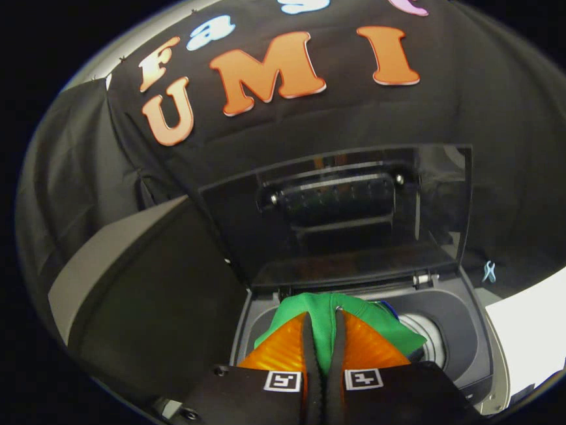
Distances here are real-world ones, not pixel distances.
How far apart, point to point, are the spot at column 215, row 316 and the spot at column 272, row 355? Answer in a sentence.
Between the spot at column 215, row 316 and the spot at column 272, row 355, the distance is 26.0 cm.
Depth reading at the spot at column 320, row 89? Answer in a sentence.
The distance from the camera to the spot at column 320, row 89 comes out to 60.1 cm.
Estimate the distance that separates the spot at column 385, row 155 and the spot at column 265, row 91. Answer in a sentence.
The actual distance between the spot at column 385, row 155 and the spot at column 265, row 91 is close to 62.3 cm.
What margin of depth does the spot at column 265, row 91 have over the spot at column 272, row 355? Answer in a sentence.
In this image, the spot at column 265, row 91 is behind the spot at column 272, row 355 by roughly 56.5 cm.
